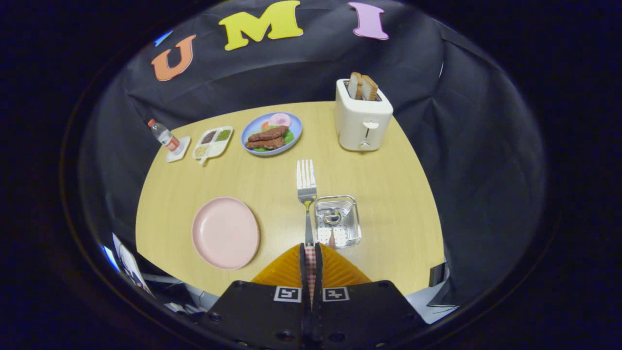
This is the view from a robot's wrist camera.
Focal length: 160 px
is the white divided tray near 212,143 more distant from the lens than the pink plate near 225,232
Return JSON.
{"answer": true}
